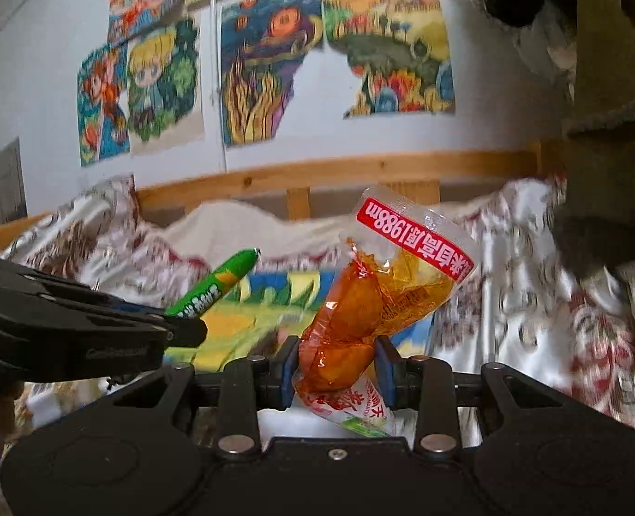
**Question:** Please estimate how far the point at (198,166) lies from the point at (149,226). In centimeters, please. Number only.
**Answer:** 19.5

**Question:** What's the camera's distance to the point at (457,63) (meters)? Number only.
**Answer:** 0.597

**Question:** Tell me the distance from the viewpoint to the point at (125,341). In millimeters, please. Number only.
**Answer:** 105

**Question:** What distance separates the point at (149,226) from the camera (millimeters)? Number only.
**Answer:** 711

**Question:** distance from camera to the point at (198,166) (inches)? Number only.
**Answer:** 31.5

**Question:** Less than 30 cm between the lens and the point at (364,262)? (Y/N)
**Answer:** Y

